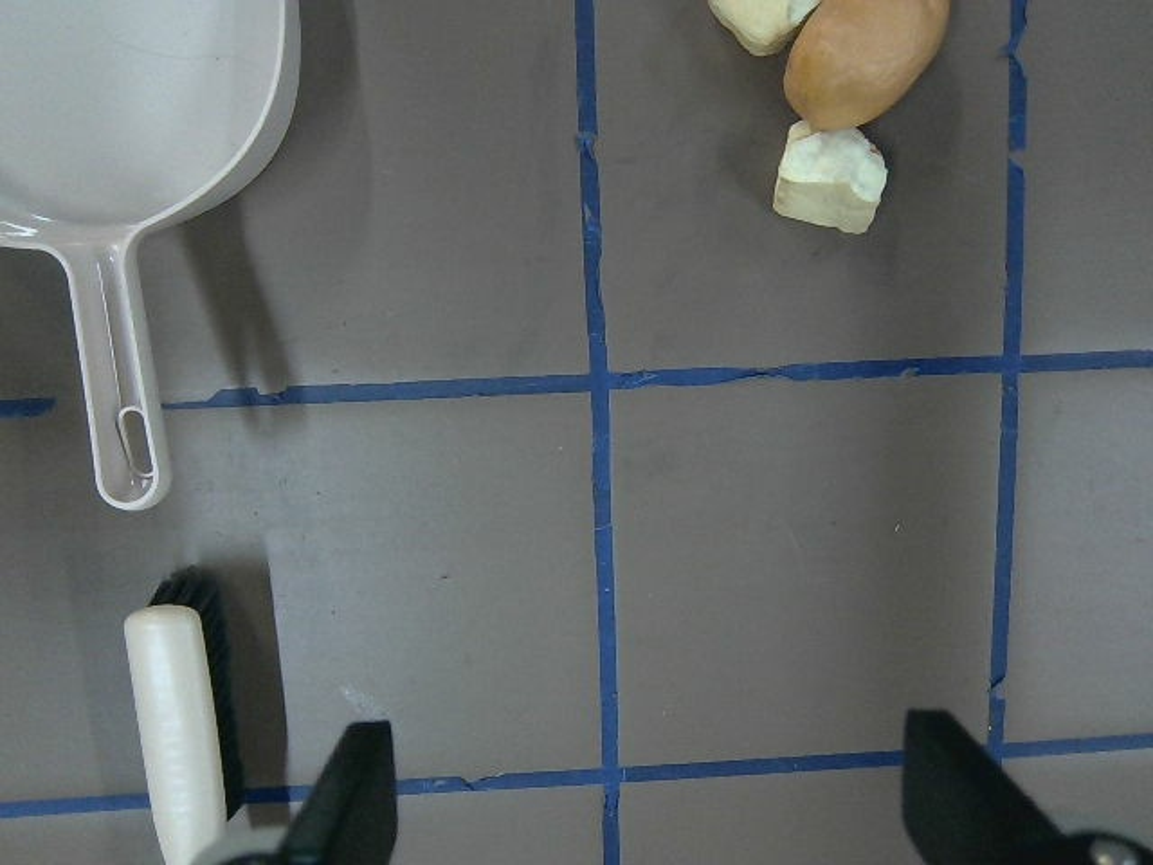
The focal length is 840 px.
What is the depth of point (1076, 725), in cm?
51.5
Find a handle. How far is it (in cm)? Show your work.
Location: (127, 424)
Endpoints: (96, 244), (135, 509)
Size in pixels = √((135 - 96)² + (509 - 244)²) = 268 px
Physical size ≈ 12.9 cm
Distance = focal length · physical size / size in pixels = 840 · 12.9 / 268 = 40.4 cm
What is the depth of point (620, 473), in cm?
48.1
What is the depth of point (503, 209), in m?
0.457
